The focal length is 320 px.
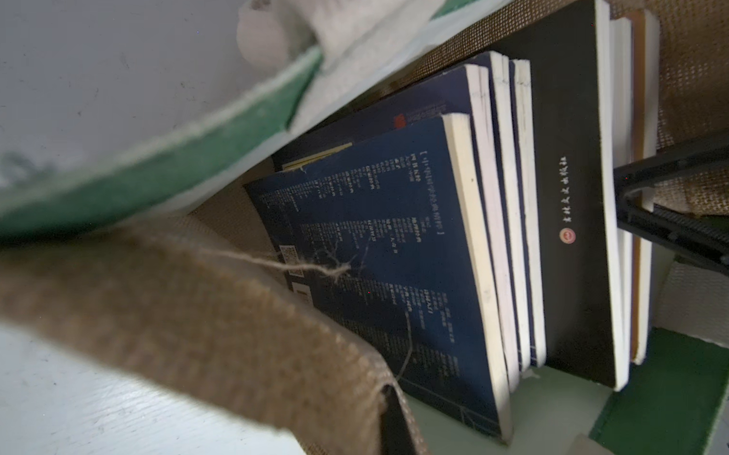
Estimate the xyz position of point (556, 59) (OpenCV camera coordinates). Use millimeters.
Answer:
(81, -67, 132)

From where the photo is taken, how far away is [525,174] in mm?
139

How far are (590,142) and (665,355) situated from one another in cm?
12.4

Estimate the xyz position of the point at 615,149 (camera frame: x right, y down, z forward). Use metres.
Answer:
(0.109, -0.032, 0.136)

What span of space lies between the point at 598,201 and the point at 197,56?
0.271 metres

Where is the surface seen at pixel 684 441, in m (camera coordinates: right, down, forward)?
(0.132, 0.083, 0.132)

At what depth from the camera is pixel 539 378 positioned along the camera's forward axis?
0.163 m

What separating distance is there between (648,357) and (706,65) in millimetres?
142

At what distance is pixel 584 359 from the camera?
0.154 m

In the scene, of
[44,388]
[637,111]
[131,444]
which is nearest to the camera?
[637,111]

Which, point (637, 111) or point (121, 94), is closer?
point (637, 111)

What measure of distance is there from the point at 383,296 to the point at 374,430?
0.337 ft

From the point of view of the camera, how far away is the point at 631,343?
0.158 meters

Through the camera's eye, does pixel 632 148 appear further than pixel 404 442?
Yes

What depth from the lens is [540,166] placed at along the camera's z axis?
0.466ft

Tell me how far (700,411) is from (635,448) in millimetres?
37

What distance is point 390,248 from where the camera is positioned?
161mm

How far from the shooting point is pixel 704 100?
15.9 centimetres

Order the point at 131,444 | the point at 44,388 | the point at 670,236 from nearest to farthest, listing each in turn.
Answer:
the point at 670,236 < the point at 44,388 < the point at 131,444

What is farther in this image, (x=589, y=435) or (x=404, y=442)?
(x=589, y=435)

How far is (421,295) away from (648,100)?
138 millimetres

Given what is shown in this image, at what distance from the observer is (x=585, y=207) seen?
0.439 ft

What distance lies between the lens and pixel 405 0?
0.202 ft
